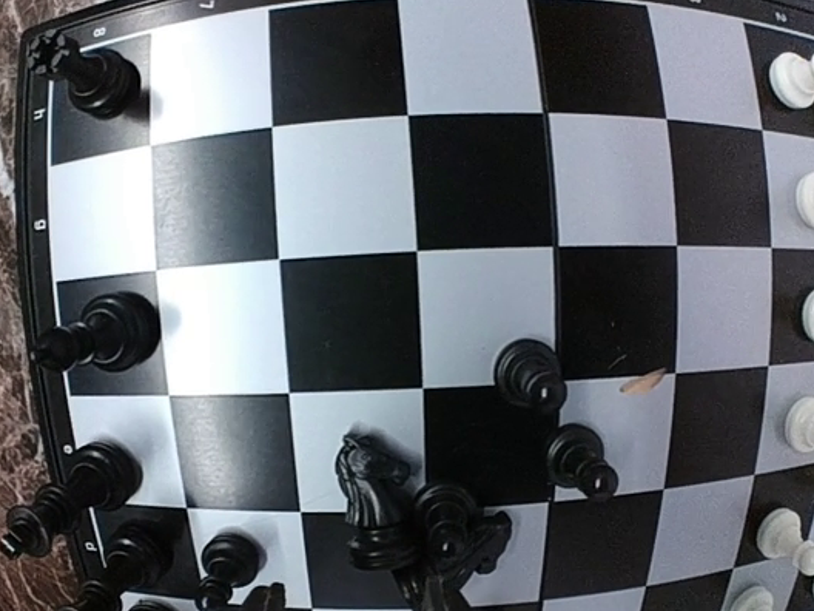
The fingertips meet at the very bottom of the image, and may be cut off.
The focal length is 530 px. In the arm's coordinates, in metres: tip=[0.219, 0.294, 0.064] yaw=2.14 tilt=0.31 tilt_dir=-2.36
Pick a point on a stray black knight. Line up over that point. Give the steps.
Stray black knight: at (370, 502)
Where the gripper would land: (361, 552)
Error right in the image ≈ 0.002 m
Error up in the image ≈ 0.012 m
Image right, in the arm's axes = (cos(yaw), sin(yaw)) = (cos(2.14), sin(2.14)) = (-0.539, 0.842)
Image up, in the arm's axes = (-sin(yaw), cos(yaw)) = (-0.842, -0.539)
Move = error right × image right + error up × image up = 0.002 × (-0.539, 0.842) + 0.012 × (-0.842, -0.539) = (-0.011, -0.005) m
Target = tip + move = (0.219, 0.294) + (-0.011, -0.005) = (0.208, 0.289) m
Distance to move = √((-0.011)² + (-0.005)²) = 0.012 m
Lined up before moving (within 0.02 m)? 0.012 < 0.02, so yes
